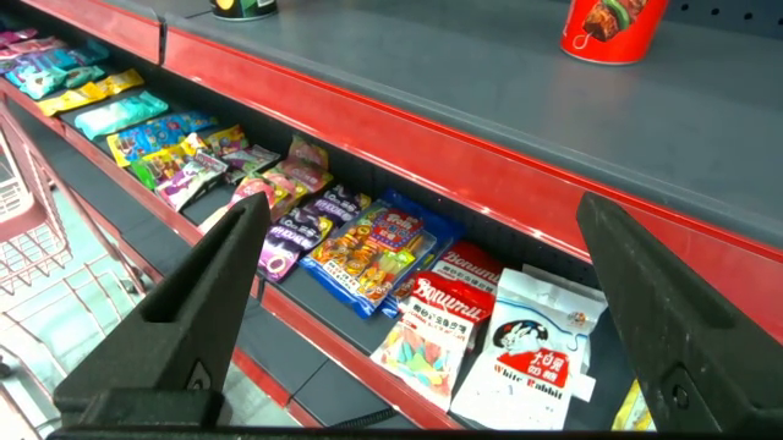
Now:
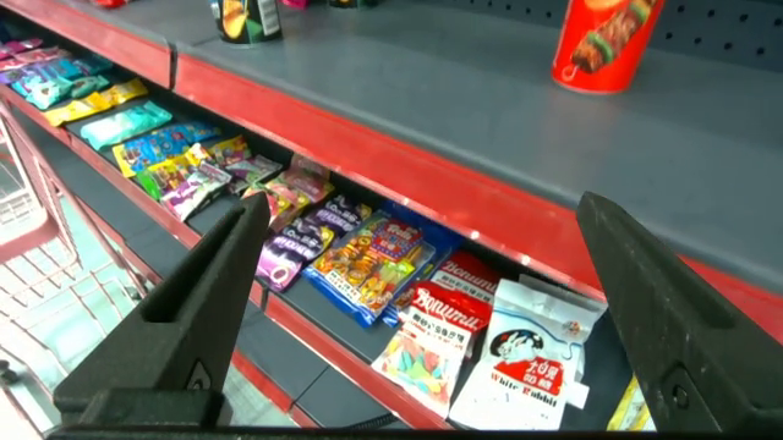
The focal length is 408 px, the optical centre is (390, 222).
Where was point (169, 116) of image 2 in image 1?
[165, 106]
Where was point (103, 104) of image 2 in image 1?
[98, 94]
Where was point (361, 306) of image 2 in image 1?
[360, 296]
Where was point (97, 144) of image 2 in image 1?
[91, 134]
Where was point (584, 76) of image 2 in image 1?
[597, 44]
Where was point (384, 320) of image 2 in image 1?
[384, 311]
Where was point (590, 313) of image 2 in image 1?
[596, 303]
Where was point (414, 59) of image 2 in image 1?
[415, 31]
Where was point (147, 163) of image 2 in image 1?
[142, 152]
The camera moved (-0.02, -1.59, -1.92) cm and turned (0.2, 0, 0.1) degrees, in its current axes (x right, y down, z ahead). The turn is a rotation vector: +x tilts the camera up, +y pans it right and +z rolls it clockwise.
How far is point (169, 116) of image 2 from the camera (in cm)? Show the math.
In image 1: (165, 106)
Lens distortion: small
Corrected for the turn = (165, 106) rotated by (-0.2, 0, -0.1) degrees = (165, 108)
Shift in y = 108 - 116 = -8 px, too small to triangulate
Depth by eye ≈ 111.1 cm
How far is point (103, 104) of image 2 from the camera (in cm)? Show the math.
In image 1: (98, 94)
Lens distortion: small
Corrected for the turn = (98, 94) rotated by (-0.2, 0, -0.1) degrees = (98, 96)
Shift in y = 96 - 104 = -8 px, too small to triangulate
Depth by eye ≈ 118.5 cm
